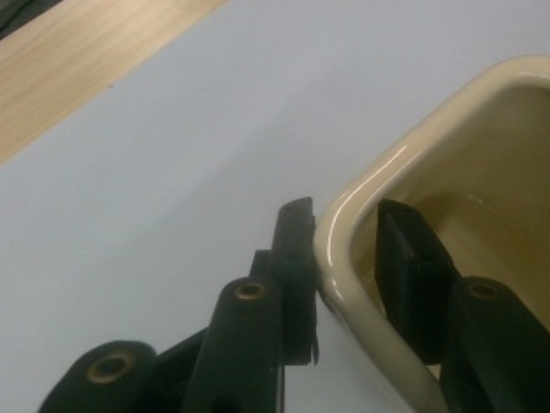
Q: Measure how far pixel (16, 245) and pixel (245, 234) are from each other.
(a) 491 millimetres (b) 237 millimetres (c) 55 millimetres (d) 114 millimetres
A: (d) 114 millimetres
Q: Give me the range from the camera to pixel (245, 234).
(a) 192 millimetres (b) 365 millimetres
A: (a) 192 millimetres
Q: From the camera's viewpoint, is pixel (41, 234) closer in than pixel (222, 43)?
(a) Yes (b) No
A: (a) Yes
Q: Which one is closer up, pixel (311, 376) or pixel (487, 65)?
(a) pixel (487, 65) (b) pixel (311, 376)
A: (b) pixel (311, 376)
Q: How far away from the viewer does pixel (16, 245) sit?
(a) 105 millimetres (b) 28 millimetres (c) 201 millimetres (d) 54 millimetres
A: (c) 201 millimetres
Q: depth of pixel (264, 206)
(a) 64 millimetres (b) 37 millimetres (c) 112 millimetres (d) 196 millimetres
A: (d) 196 millimetres
